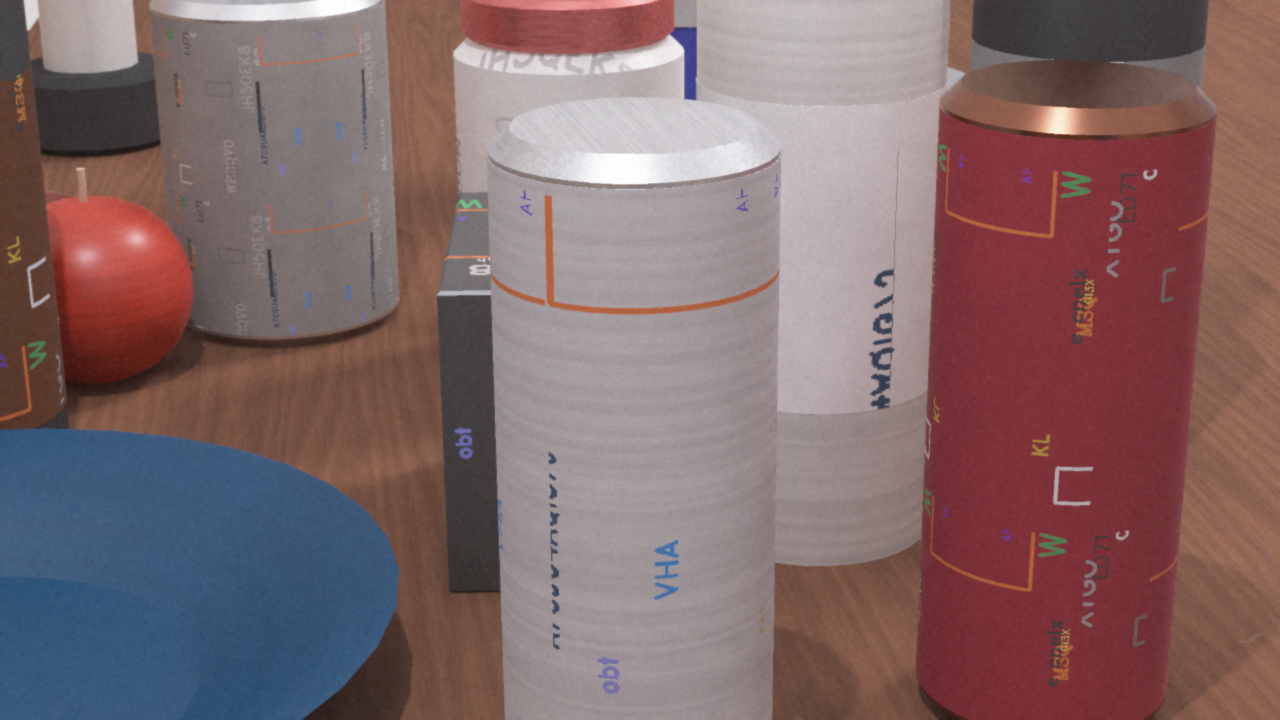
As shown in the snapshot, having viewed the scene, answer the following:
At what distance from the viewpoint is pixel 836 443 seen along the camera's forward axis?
50.1 centimetres

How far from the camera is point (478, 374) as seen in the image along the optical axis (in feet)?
1.574

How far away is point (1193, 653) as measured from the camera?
1.533 feet

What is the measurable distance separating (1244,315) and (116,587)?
1.271ft

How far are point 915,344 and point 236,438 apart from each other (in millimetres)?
205

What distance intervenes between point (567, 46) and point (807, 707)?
22.7 centimetres

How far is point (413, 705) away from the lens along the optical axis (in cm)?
44.7

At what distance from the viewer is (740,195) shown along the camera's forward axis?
35.9 centimetres

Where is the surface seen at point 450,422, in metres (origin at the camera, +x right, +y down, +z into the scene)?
(-0.044, 0.015, 0.484)

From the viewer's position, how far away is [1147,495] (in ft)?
1.345

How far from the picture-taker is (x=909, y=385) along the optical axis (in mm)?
505

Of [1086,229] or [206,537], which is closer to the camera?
[1086,229]

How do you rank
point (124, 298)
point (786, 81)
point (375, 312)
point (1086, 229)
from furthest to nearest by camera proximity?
point (375, 312) > point (124, 298) > point (786, 81) > point (1086, 229)

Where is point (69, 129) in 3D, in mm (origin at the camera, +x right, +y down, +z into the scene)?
(-247, -100, 899)

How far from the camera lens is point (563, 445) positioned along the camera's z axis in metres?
0.370

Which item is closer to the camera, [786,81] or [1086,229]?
[1086,229]

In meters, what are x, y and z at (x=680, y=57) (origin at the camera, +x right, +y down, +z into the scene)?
(0.012, -0.090, 0.617)

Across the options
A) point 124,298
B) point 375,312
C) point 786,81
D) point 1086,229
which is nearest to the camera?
point 1086,229

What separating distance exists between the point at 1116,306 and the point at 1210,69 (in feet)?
2.351

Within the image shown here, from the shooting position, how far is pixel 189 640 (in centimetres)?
46.8

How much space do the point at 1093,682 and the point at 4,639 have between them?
0.787ft

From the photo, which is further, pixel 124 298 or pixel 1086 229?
pixel 124 298

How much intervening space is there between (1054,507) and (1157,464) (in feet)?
0.073
